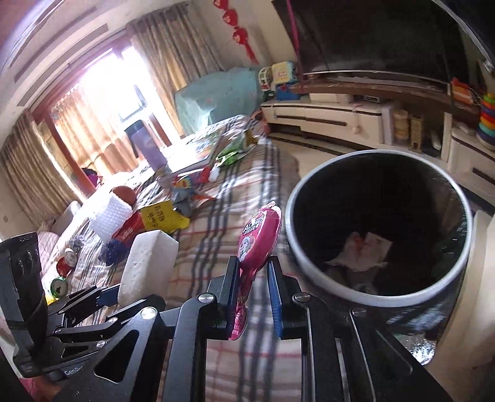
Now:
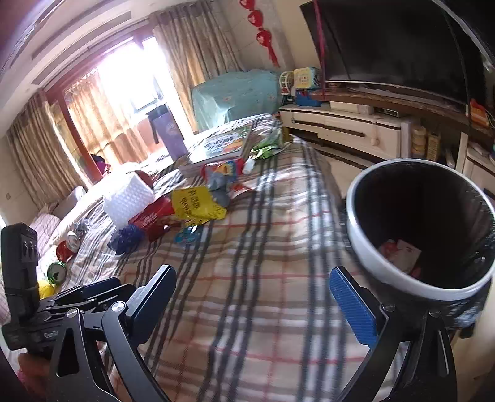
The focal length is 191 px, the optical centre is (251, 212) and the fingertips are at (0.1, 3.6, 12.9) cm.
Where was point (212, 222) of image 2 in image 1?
[179, 230]
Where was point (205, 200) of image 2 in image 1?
[169, 213]
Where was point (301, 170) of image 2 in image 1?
[258, 173]
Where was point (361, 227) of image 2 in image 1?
[294, 231]
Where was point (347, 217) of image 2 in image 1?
[285, 222]
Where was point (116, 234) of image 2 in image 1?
[104, 248]
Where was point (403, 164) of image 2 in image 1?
[361, 156]
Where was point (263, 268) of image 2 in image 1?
[215, 270]
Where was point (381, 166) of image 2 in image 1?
[334, 162]
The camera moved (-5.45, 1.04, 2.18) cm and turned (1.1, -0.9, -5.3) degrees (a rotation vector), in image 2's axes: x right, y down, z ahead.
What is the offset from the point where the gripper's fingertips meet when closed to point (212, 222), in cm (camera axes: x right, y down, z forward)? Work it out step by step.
In image 1: (179, 230)
Lens distortion: too large to triangulate
Estimated depth ≈ 25.4 cm
Right of the camera = (x - centre x) * depth / focal length = (212 - 251) * 25.4 / 191 = -5.2 cm
Down from the camera = (y - centre y) * depth / focal length = (222 - 212) * 25.4 / 191 = 1.3 cm
Offset = (right, down, depth) - fingertips = (-5.2, 1.3, 25.4) - (0.1, 3.6, 12.9) = (-5.3, -2.3, 12.5) cm
Would the fingertips close on that exact spot? no
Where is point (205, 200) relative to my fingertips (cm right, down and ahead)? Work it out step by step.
In image 1: (169, 213)
Lens distortion: too large to triangulate
Estimated depth ≈ 23.1 cm
Right of the camera = (x - centre x) * depth / focal length = (205 - 251) * 23.1 / 191 = -5.6 cm
Down from the camera = (y - centre y) * depth / focal length = (200 - 212) * 23.1 / 191 = -1.5 cm
Offset = (right, down, depth) - fingertips = (-5.6, -1.5, 23.1) - (0.1, 3.6, 12.9) = (-5.7, -5.1, 10.2) cm
Would the fingertips close on that exact spot? no
